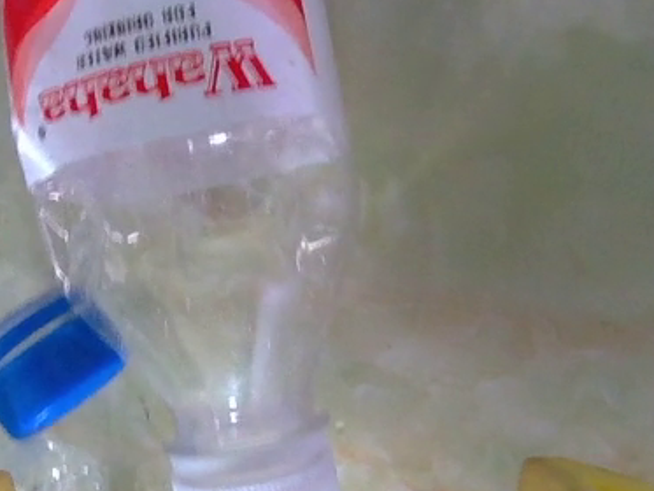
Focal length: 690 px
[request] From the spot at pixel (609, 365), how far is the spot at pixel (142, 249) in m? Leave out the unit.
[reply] 0.110
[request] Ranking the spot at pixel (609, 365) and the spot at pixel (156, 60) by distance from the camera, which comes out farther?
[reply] spot at pixel (609, 365)
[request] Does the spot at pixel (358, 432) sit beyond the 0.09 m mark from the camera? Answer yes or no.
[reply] Yes.
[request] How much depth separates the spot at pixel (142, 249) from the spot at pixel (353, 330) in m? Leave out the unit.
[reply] 0.052
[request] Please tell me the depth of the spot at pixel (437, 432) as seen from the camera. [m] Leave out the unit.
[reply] 0.165
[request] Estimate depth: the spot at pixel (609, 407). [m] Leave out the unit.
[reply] 0.162
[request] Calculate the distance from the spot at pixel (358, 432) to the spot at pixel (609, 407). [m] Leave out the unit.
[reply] 0.057
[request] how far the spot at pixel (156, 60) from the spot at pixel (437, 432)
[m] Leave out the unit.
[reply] 0.108
